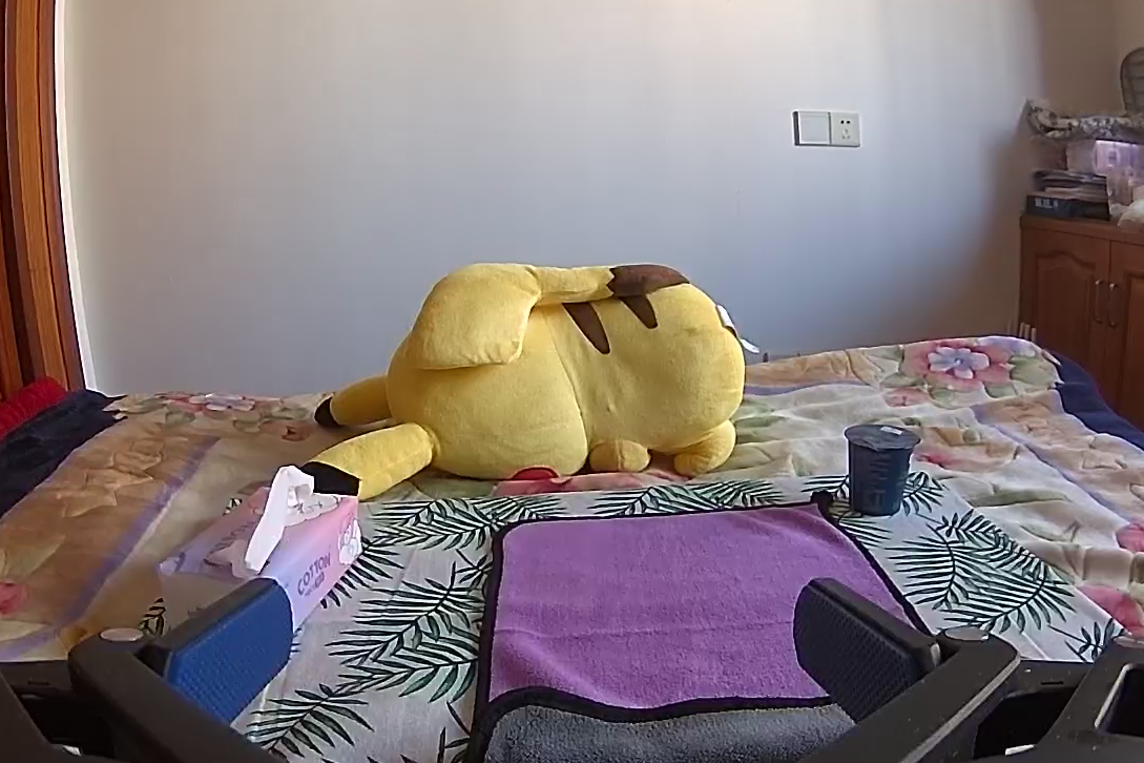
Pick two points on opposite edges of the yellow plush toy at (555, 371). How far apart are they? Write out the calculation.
Actual size ~ 45.9 cm
Edge pixels: (352, 386), (743, 358)
Size in pixels = sqrt((743 - 352)**2 + (386 - 358)**2) = 392 px
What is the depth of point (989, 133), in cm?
169.8
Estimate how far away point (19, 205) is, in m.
0.799
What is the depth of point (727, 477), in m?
0.801
